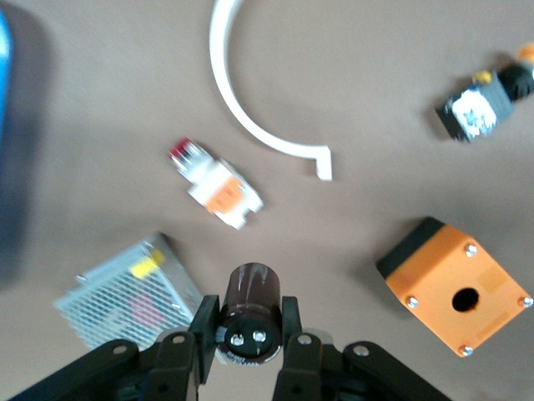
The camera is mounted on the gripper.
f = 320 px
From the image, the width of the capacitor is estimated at 2.7 centimeters.
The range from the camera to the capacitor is 13.7 centimeters.
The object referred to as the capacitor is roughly 5.1 centimeters long.
